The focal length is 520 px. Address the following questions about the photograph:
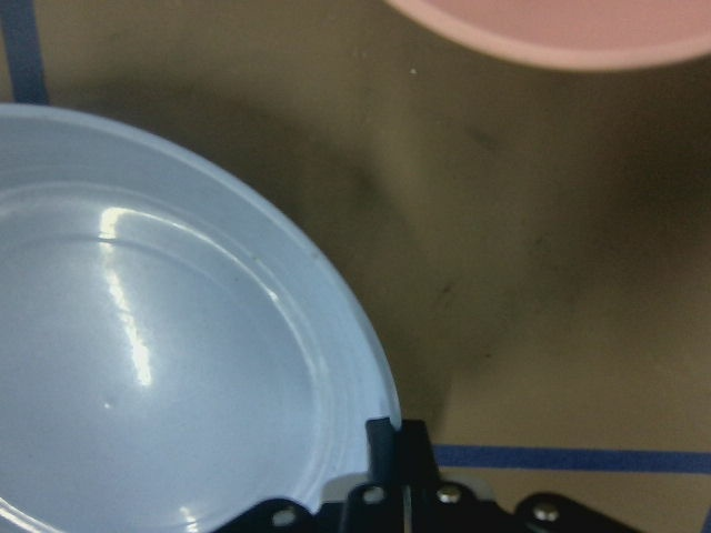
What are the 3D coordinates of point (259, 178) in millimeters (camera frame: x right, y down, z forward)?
(-30, -27, 156)

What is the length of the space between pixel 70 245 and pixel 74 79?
0.163 ft

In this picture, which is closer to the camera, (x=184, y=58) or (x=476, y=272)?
(x=184, y=58)

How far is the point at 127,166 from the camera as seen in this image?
0.490 ft

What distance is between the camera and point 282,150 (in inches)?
6.04

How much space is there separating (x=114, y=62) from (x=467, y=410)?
158 millimetres

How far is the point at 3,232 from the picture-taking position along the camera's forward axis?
0.515 ft

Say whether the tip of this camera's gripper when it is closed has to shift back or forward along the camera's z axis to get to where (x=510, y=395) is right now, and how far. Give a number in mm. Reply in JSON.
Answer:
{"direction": "forward", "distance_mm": 22}

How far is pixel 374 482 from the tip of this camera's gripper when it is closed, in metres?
0.042

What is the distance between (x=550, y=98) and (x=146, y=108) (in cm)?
11.7

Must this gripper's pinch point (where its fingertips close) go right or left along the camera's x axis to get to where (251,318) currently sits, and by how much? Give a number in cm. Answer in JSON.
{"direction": "left", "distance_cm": 4.6}

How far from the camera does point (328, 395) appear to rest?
6.78 inches

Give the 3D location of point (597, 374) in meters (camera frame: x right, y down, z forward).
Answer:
(0.083, 0.037, 0.179)

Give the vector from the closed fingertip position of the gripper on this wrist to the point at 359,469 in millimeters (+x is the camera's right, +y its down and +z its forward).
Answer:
(-11, 11, 16)

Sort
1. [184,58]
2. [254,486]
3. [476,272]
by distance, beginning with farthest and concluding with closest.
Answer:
1. [254,486]
2. [476,272]
3. [184,58]

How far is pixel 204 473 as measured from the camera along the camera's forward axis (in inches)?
7.35

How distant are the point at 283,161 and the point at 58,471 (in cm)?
14.0

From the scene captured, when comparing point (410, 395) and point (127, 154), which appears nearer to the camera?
point (127, 154)

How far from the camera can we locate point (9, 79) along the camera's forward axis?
0.485 feet

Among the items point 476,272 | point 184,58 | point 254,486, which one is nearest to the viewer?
point 184,58

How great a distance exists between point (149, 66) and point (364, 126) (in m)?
0.063

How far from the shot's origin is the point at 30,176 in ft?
0.497

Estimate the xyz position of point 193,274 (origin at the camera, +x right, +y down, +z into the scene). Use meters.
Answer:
(-0.052, 0.003, 0.163)

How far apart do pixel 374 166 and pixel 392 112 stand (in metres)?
0.016

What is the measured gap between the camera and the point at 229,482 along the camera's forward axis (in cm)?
18.8

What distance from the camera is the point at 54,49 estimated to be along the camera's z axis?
0.476 ft
